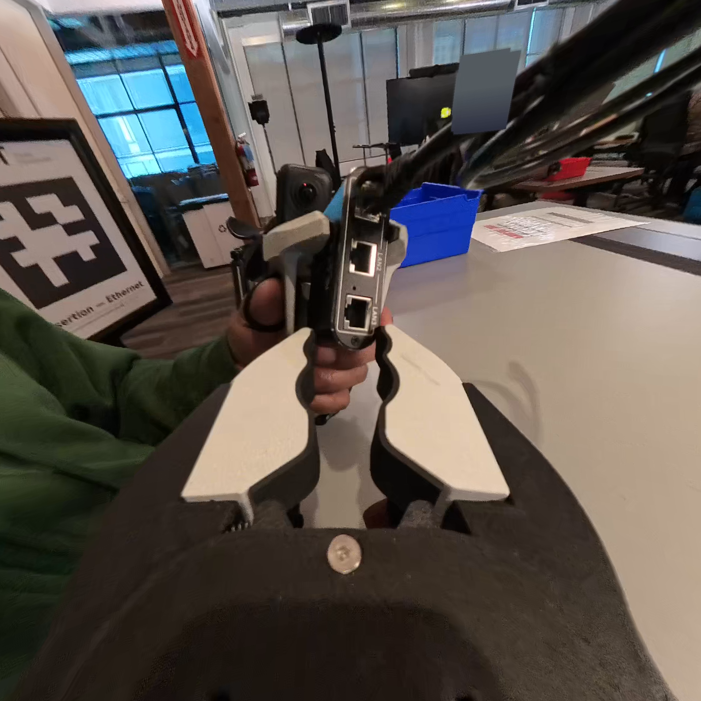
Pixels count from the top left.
Straight-line distance, pixel (95,73) to pixel (653,106)?
(A) 244.8 inches
(B) 129.0 inches
Answer:
(A)
For my depth test, please say which of pixel (154,500) and pixel (49,100) is the farther object.
(A) pixel (49,100)
(B) pixel (154,500)
Answer:
(A)
How far away from the viewer does pixel (315,277) sit?
(A) 8.3 inches
(B) 3.7 inches
(C) 2.5 inches
(D) 5.6 inches
Answer:
(D)
Camera distance of pixel (503,464)?
(A) 2.7 inches
(B) 1.9 inches
Answer:
(A)
